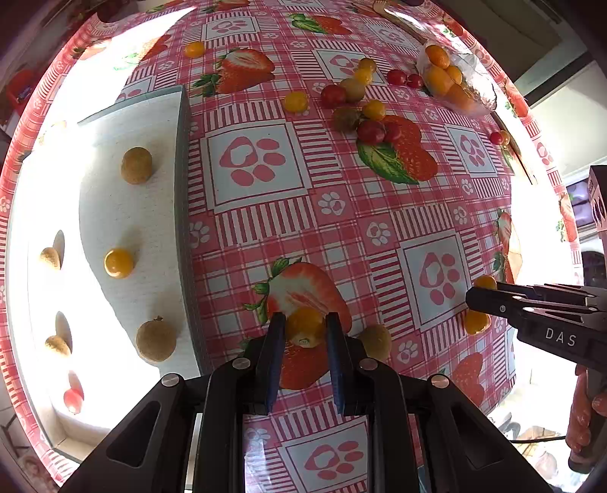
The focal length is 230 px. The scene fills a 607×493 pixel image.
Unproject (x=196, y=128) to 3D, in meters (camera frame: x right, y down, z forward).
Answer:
(-0.089, -0.107, 0.155)

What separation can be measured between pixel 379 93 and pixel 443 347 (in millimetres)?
254

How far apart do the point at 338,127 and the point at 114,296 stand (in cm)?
21.4

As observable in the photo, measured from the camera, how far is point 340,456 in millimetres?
137

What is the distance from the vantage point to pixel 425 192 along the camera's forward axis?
0.595ft

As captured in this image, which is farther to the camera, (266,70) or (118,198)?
(266,70)

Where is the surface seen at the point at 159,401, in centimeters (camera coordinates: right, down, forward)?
(-4.4, 4.2, 5.0)

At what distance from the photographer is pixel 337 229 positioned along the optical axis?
16.2cm

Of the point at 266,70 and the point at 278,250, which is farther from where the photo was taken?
the point at 266,70

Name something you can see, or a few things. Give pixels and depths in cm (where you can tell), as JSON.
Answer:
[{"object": "white tray", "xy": [143, 114], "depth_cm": 13.2}, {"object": "red tomato", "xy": [73, 396]}, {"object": "brown longan", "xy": [375, 342], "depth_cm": 13.6}, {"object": "yellow cherry tomato", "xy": [304, 326], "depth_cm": 11.4}]

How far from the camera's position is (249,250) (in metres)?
0.148

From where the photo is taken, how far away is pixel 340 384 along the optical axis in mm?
69

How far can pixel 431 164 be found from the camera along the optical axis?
7.41 inches

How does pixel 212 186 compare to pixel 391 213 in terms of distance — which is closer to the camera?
pixel 212 186

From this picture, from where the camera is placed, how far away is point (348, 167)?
17.1 centimetres

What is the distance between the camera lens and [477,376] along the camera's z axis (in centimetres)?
16.7

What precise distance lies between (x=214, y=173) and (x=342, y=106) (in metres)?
0.129

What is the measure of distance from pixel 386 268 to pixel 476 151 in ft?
0.694
